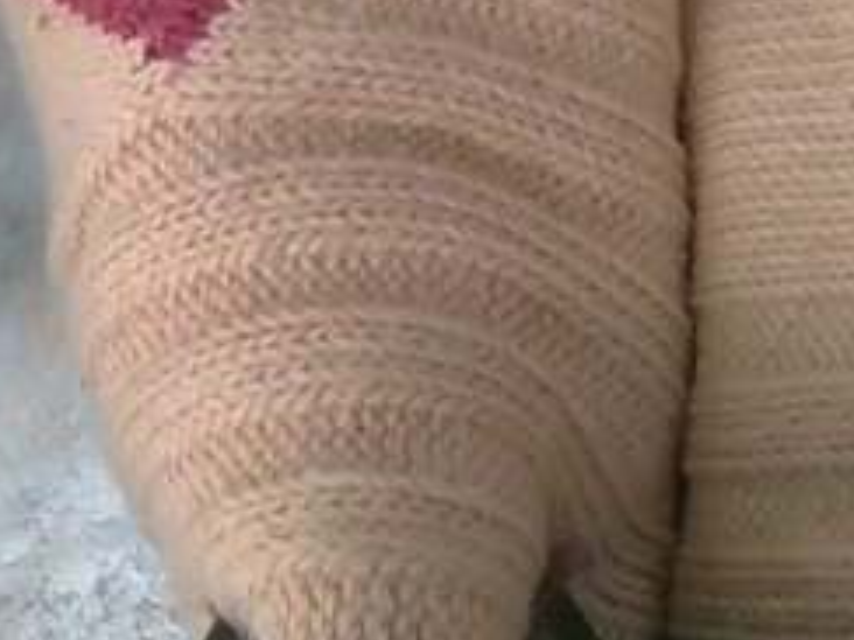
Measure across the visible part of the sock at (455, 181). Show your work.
Actual size ≈ 4.5 cm
Edge pixels: (72, 308), (674, 109)
Size in pixels = √((674 - 72)² + (308 - 109)²) = 634 px
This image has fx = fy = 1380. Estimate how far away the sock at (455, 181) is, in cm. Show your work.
Depth = focal length × actual size / size in pixels = 1380 × 4.5 / 634 = 9.8 cm
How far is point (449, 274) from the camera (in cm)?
8.7
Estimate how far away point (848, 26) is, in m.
0.10
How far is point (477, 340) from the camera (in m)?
0.09
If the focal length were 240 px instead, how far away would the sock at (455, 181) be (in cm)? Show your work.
Depth = focal length × actual size / size in pixels = 240 × 4.5 / 634 = 1.7 cm
